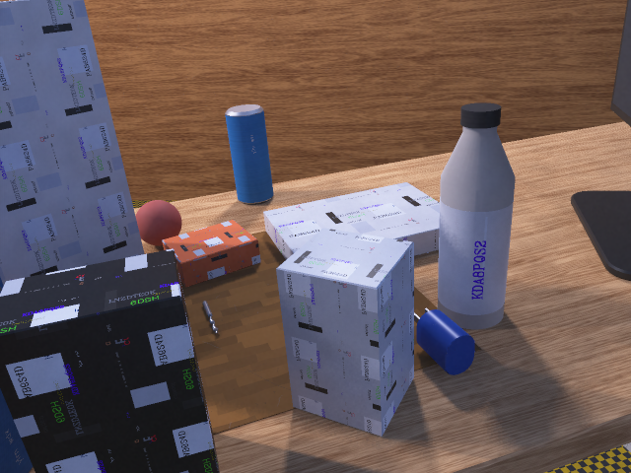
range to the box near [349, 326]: 35 cm
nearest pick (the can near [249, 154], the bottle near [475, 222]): the bottle
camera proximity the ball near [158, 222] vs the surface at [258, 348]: the surface at [258, 348]
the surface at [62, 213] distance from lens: 53 cm
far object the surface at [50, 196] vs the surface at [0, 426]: the surface at [50, 196]
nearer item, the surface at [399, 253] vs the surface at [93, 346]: the surface at [93, 346]
